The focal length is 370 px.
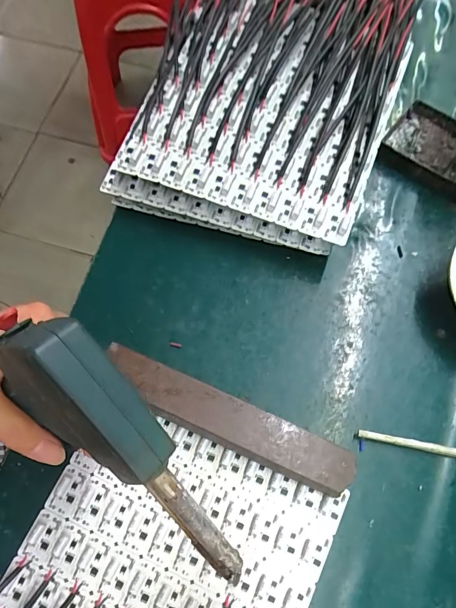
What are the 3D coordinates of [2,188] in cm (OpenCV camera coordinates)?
(-66.7, -29.8, 122.7)

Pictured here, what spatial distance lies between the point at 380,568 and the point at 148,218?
34.3 centimetres

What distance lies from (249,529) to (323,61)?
0.398 meters

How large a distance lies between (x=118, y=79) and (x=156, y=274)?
1.335 metres

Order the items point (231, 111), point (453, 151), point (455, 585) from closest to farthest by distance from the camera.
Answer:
point (455, 585) < point (231, 111) < point (453, 151)

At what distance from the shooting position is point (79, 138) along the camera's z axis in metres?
1.372

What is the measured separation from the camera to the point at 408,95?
0.461 metres

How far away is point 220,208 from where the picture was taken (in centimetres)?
34.6

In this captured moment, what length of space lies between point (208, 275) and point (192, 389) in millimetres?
108

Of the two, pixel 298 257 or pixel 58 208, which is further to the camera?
pixel 58 208

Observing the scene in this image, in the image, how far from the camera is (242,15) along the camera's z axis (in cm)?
42.9

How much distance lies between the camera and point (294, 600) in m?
0.207

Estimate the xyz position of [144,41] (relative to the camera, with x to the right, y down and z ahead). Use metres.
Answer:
(-0.242, -0.686, 1.323)

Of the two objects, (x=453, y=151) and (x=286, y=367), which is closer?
(x=286, y=367)

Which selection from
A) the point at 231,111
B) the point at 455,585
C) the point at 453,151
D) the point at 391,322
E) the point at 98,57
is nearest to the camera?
the point at 455,585

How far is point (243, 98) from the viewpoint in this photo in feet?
1.269

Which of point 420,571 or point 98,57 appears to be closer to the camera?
point 420,571

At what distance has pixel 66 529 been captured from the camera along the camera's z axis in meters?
0.226

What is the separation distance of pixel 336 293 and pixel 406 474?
6.22 inches

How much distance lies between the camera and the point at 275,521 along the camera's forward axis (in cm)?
23.5

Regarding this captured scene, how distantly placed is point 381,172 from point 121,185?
23.9 cm

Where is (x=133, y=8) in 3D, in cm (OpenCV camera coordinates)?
(-21.2, -60.1, 104.6)

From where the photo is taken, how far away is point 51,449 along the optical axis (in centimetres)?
19.2
